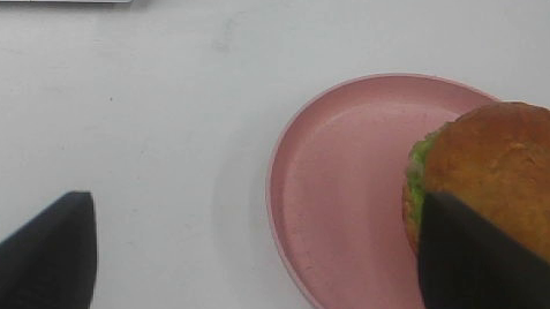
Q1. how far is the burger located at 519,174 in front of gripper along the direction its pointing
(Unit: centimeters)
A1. 16.4

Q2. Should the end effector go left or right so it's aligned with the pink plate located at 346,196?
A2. right

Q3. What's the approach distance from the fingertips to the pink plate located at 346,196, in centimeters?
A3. 24.1

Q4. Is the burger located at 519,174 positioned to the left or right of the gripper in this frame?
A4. right

